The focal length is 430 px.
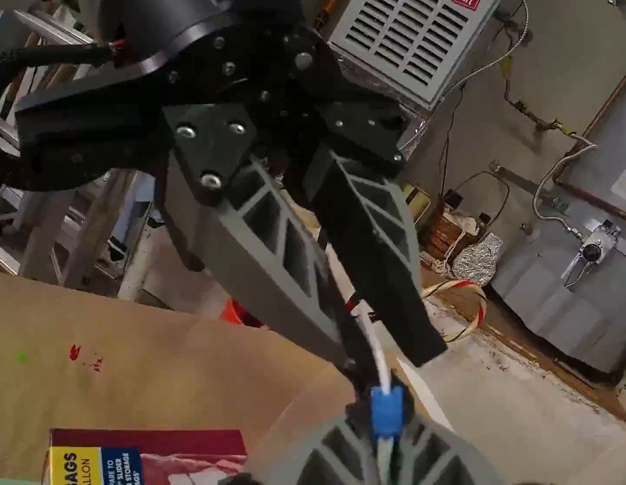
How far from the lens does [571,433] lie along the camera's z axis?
1205mm

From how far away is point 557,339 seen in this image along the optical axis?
124.6 cm

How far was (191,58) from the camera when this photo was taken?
0.155 meters

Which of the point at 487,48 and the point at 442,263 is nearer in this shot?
the point at 487,48

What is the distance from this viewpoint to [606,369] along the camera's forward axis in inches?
50.52

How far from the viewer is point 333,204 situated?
6.87 inches

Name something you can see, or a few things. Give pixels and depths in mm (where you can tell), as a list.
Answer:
- blue slider (386, 411): 104 mm
- strip (372, 337)

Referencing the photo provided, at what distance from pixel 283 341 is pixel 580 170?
1389 mm

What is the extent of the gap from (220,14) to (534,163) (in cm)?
184.0

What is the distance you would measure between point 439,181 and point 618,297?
33.71 inches

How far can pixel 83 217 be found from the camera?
4.323 feet

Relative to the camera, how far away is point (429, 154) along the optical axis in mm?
1782

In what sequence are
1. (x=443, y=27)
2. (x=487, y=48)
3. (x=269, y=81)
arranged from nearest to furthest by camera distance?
1. (x=269, y=81)
2. (x=443, y=27)
3. (x=487, y=48)

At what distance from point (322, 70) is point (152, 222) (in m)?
1.083

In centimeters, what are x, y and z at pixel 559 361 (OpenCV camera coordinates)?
(81.0, 38.3, 125.3)

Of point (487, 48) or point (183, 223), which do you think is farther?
point (487, 48)

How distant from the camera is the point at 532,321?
1288 millimetres

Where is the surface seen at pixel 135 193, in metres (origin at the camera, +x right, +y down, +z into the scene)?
(-0.463, -0.132, 1.155)
